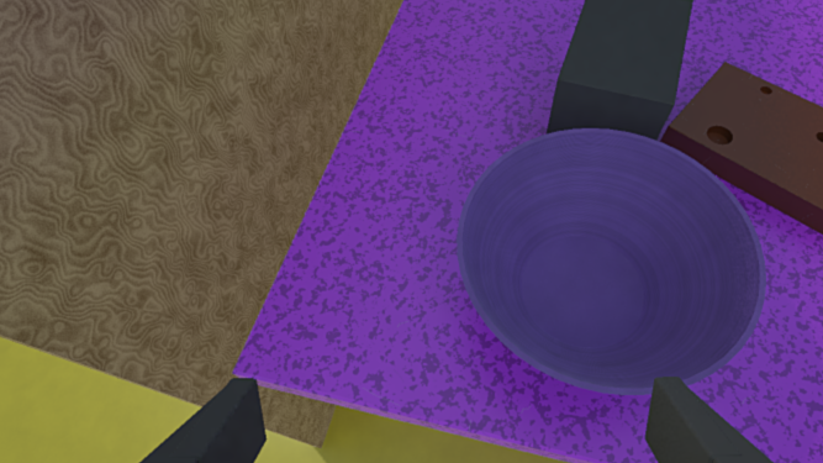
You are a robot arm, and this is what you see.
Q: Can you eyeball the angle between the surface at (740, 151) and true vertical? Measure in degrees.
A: 90
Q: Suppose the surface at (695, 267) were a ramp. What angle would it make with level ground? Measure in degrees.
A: 57
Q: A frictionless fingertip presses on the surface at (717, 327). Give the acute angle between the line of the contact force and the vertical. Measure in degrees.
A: 62
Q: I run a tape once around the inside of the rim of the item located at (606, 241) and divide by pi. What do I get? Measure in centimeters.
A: 15.5
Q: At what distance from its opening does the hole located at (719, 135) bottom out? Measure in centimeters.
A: 0.7
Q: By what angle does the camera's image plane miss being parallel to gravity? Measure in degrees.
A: 58
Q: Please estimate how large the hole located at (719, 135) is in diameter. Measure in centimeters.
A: 1.9
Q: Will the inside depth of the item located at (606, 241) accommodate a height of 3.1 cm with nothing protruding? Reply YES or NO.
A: YES
